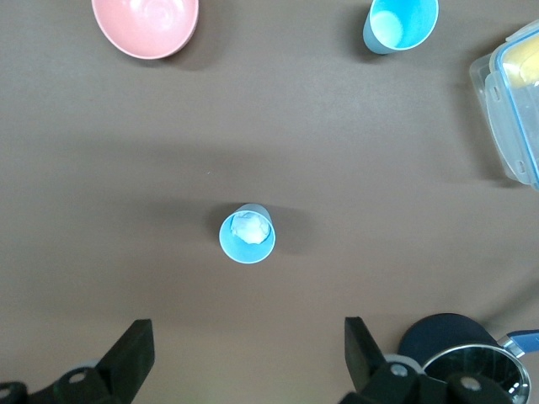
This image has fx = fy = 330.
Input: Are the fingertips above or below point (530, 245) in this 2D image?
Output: below
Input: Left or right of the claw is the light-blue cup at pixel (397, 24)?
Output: right
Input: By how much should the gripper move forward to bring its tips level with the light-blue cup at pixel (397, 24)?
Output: approximately 30.6 centimetres
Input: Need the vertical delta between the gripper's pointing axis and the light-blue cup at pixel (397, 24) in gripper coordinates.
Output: up 26.9 centimetres
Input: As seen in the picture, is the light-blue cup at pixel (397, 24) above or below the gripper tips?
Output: above
